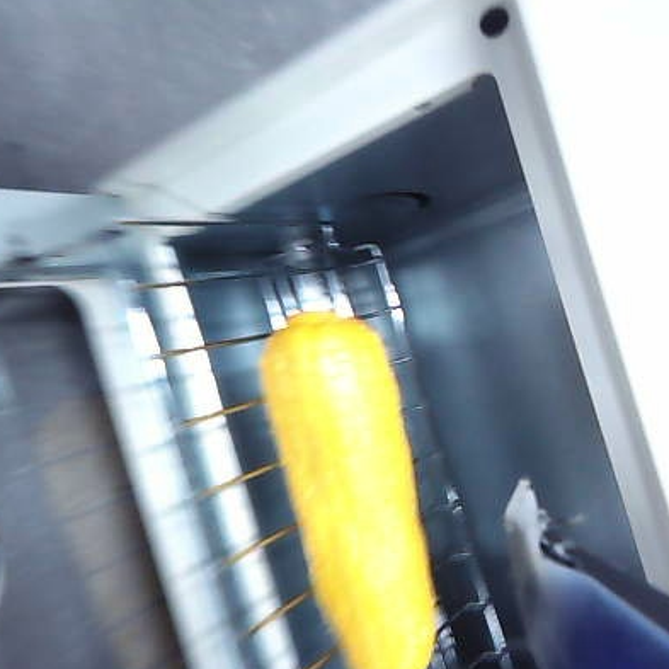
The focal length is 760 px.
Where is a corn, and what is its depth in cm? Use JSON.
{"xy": [329, 382], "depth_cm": 25.6}
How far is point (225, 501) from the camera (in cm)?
30.6
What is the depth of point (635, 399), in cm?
20.2
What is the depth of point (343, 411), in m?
0.257
